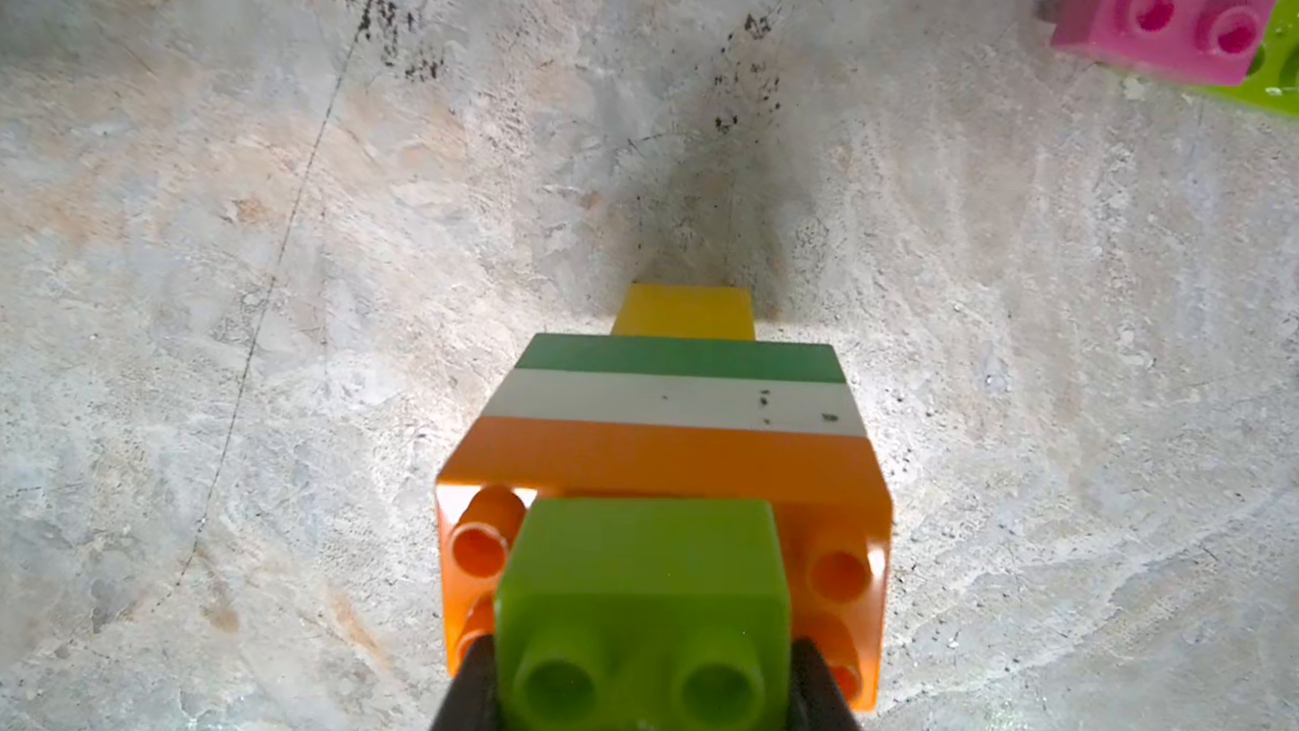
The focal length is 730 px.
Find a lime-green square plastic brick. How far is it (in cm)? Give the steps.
Pixel: (639, 635)
Edges: (500, 685), (787, 688)
Span in pixels = √((787 - 500)² + (688 - 685)²) = 287 px
Real span ≈ 3.0 cm
Depth = focal length × real span / span in pixels = 730 × 3.0 / 287 = 7.6 cm
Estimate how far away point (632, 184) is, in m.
0.19
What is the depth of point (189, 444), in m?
0.21
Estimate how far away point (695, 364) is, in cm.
12.8
